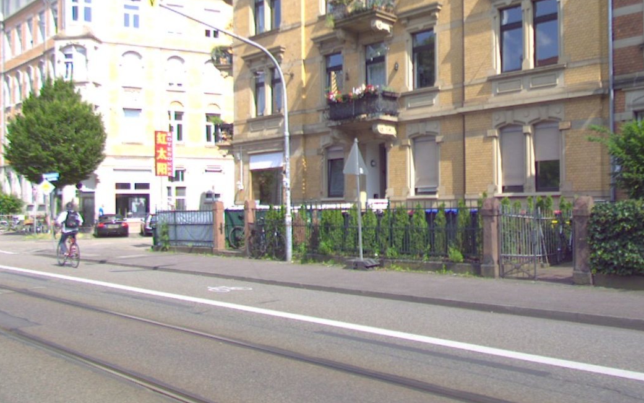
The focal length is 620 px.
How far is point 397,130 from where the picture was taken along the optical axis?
22.0 metres

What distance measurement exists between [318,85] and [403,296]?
1605 cm

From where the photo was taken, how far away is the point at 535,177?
58.6 ft

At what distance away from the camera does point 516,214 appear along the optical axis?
13571mm

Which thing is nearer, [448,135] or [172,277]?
[172,277]

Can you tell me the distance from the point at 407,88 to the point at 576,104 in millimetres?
6629

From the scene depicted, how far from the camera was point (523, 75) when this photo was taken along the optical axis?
1792 centimetres

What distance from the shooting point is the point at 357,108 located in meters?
22.1

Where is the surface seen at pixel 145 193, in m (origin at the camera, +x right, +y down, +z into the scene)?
(-13.60, -0.63, 50.68)

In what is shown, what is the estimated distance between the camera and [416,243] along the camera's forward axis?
14053 millimetres

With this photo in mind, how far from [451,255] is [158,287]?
621cm

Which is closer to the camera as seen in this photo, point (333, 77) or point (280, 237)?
point (280, 237)

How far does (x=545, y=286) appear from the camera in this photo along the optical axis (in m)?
11.0

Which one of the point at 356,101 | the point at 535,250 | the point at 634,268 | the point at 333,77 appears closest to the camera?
the point at 634,268

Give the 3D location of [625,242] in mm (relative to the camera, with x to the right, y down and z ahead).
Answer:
(5171, 682, 9946)

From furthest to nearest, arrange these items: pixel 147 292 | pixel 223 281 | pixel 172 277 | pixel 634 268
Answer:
pixel 172 277 → pixel 223 281 → pixel 147 292 → pixel 634 268

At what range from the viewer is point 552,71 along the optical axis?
56.4 ft

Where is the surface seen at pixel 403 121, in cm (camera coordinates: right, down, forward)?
(290, -275, 2154)

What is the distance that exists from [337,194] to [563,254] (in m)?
12.0

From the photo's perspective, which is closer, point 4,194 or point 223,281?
point 223,281

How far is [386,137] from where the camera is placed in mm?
22135

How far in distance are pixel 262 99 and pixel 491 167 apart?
13124 millimetres

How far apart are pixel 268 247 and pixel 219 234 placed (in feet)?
7.03
